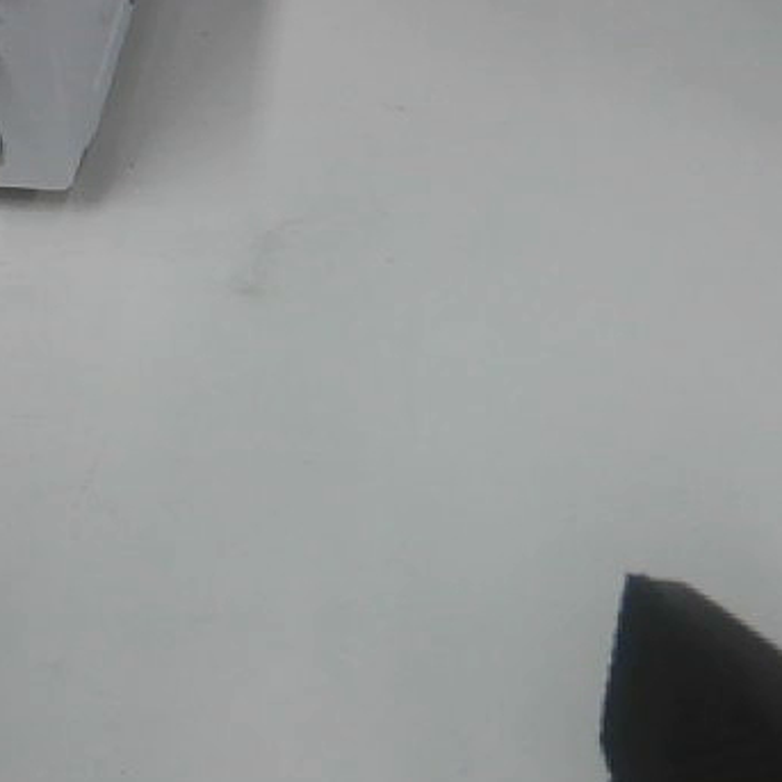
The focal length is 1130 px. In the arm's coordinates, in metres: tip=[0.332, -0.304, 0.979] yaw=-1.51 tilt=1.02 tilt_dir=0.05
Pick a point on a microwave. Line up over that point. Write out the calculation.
Microwave: pixel (46, 3)
Spot straight below the gripper: below the image
Offset right in the image ~ -0.086 m
Offset up in the image ~ 0.343 m
Image right, in the arm's axes = (cos(yaw), sin(yaw)) = (cos(-1.51), sin(-1.51)) = (0.061, -0.998)
Image up, in the arm's axes = (-sin(yaw), cos(yaw)) = (0.998, 0.061)
Move = offset right * image right + offset up * image up = -0.086 * (0.061, -0.998) + 0.343 * (0.998, 0.061) = (0.337, 0.107) m
New position = tip + move = (0.332, -0.304) + (0.337, 0.107) = (0.669, -0.197) m
Distance to move = sqrt(0.337**2 + 0.107**2) = 0.354 m
Lined up already (within 0.02 m)? 0.354 >= 0.02, so no
